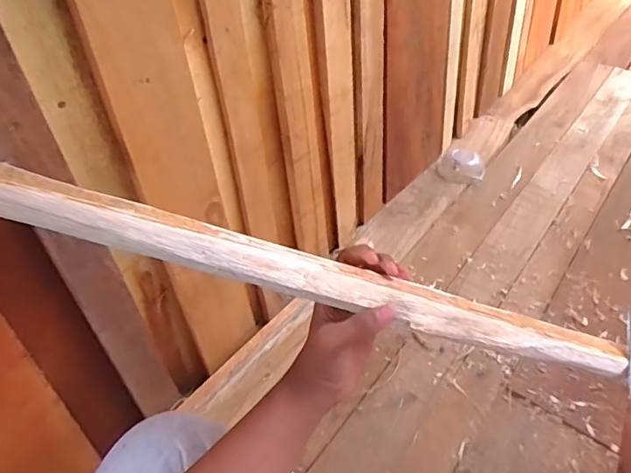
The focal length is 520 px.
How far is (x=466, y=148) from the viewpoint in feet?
3.628

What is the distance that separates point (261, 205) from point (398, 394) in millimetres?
323

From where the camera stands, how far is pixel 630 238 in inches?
35.52

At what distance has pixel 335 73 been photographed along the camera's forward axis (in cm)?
71.7

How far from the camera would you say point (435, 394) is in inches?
29.48

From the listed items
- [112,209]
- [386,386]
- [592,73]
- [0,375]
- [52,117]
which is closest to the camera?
[112,209]

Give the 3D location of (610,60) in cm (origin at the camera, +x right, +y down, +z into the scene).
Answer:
(83.6, -49.5, 136.9)

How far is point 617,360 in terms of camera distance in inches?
21.37

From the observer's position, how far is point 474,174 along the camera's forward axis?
1.044m

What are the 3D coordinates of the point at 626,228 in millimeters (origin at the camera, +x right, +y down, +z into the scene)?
(568, -15, 919)

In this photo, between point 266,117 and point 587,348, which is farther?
point 266,117

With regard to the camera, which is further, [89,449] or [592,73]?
[592,73]

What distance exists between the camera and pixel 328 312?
0.501m

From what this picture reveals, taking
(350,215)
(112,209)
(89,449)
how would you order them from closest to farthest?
1. (112,209)
2. (89,449)
3. (350,215)

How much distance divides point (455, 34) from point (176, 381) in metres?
0.762

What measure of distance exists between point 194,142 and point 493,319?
0.367 metres

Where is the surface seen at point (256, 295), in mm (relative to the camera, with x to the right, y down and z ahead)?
(-84, 82, 791)

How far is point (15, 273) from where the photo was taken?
0.486 m

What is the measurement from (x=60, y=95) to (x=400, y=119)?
597mm

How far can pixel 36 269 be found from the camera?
19.70 inches

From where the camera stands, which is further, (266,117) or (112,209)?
(266,117)

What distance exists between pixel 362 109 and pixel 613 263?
1.650ft

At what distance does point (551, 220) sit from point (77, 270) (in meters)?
0.790
